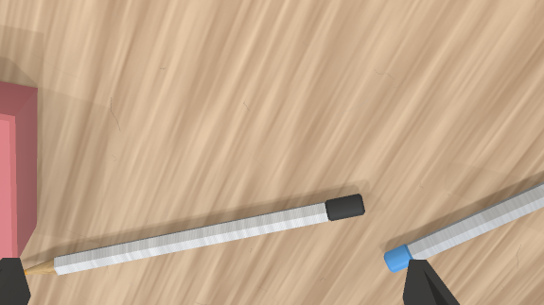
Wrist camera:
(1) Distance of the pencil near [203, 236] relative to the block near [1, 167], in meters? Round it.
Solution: approximately 0.08 meters
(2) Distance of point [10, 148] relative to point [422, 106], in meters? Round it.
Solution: approximately 0.14 meters
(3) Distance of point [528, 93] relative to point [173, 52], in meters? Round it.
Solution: approximately 0.13 meters
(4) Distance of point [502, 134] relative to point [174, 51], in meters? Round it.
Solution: approximately 0.12 meters
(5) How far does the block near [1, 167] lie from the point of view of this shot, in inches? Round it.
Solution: approximately 7 inches
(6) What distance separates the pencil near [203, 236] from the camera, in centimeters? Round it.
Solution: approximately 23 centimeters
